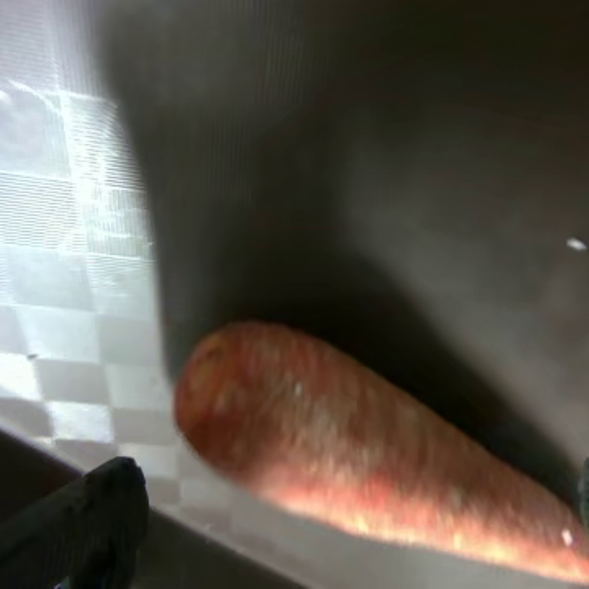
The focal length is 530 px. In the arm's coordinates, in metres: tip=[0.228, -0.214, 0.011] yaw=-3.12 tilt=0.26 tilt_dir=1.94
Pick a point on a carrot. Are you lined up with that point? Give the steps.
Carrot: pixel (296, 422)
Where the gripper would land: (355, 483)
Error right in the image: about -0.008 m
Error up in the image: about 0.024 m
Image right, in the arm's axes = (cos(yaw), sin(yaw)) = (cos(-3.12), sin(-3.12)) = (-1.000, -0.022)
Image up, in the arm's axes = (-sin(yaw), cos(yaw)) = (0.022, -1.000)
Move = error right * image right + error up * image up = -0.008 * (-1.000, -0.022) + 0.024 * (0.022, -1.000) = (0.009, -0.024) m
New position = tip + move = (0.228, -0.214) + (0.009, -0.024) = (0.237, -0.238) m
Distance to move = sqrt(0.009^2 + (-0.024)^2) = 0.026 m
Lined up (within 0.02 m)? 0.026 >= 0.02, so no
